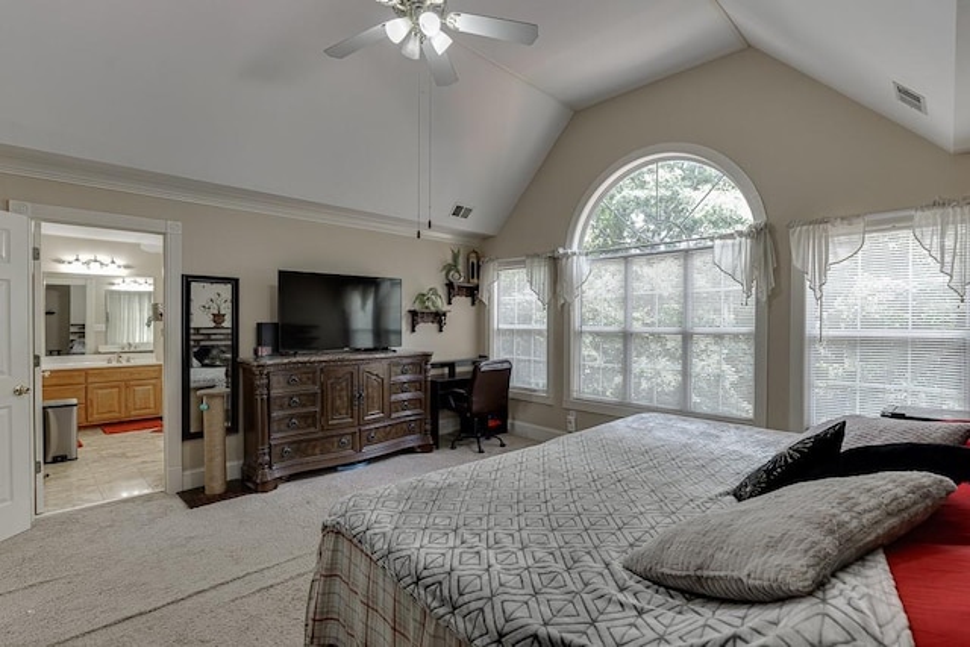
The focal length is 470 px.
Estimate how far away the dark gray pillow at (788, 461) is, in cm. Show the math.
Opposite edges: (734, 497), (845, 433)
Real size ≈ 44.2 cm
Size in pixels = √((845 - 734)² + (497 - 433)²) = 128 px
Distance from the camera = focal length · real size / size in pixels = 470 · 44.2 / 128 = 162.3 cm
